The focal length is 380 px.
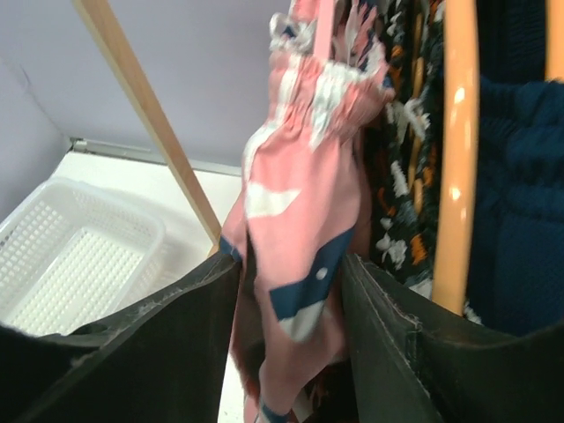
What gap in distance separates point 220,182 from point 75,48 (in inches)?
12.83

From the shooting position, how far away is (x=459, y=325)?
0.073 meters

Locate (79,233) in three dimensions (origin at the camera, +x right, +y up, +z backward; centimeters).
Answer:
(-37.4, -4.2, -71.3)

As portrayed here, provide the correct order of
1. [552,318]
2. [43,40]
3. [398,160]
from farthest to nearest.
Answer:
[43,40]
[398,160]
[552,318]

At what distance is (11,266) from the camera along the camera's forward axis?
2.109 ft

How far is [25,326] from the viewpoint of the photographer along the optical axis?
0.630m

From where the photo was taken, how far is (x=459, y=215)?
12.4 centimetres

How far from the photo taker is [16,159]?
0.767m

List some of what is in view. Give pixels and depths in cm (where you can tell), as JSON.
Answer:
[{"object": "orange hanger", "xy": [457, 176]}, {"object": "pink shorts", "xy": [294, 203], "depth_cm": 13.4}]

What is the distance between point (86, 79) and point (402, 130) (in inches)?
25.97

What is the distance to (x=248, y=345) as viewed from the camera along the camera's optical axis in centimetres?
14.4

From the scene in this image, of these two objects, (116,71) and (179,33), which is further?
(179,33)

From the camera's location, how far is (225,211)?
0.706m

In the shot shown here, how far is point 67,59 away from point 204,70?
25.6 cm

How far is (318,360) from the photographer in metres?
0.139

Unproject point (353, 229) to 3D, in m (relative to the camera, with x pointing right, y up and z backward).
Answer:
(0.028, -0.007, -0.147)

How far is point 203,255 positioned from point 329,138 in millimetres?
554

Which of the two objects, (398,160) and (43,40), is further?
(43,40)
